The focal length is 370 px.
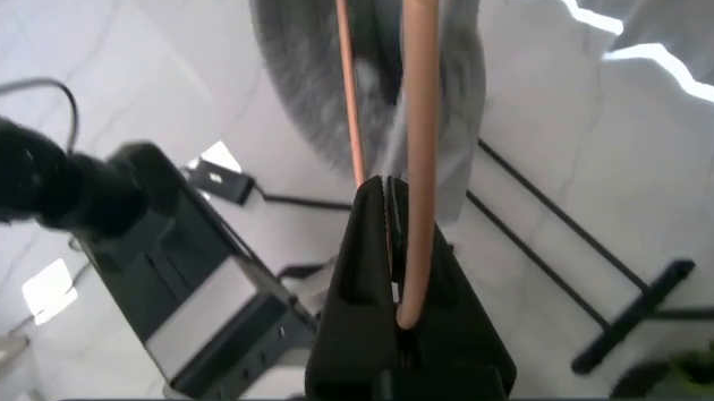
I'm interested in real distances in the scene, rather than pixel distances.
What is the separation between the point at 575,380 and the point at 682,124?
807 mm

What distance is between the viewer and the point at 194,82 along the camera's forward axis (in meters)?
1.37

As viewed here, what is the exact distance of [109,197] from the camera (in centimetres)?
39.6

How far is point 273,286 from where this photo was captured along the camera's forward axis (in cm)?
40.8

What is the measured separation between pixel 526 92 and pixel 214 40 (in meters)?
1.17

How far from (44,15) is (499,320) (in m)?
2.24

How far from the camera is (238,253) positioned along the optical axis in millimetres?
409

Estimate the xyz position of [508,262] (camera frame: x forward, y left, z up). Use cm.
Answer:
(102.1, -42.3, -17.3)

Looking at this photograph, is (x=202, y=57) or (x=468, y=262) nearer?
(x=468, y=262)

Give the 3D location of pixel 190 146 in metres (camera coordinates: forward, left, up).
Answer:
(1.291, 0.590, 0.192)

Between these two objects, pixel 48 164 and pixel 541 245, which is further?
pixel 541 245

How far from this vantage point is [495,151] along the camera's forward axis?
3.723 ft

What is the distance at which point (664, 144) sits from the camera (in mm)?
1056

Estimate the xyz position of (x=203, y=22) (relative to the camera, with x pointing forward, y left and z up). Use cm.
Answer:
(145.8, 61.9, 72.1)

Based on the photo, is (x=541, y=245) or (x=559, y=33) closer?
(x=541, y=245)

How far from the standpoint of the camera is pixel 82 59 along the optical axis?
150.4 centimetres

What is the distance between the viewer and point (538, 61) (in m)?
1.20

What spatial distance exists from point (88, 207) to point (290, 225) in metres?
0.78

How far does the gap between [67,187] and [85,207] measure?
0.03 metres

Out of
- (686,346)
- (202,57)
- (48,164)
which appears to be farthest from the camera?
(202,57)

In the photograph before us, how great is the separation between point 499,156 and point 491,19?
0.53 meters

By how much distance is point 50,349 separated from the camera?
1.15m

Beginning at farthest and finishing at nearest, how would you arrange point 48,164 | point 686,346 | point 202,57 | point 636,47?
point 202,57 → point 636,47 → point 686,346 → point 48,164
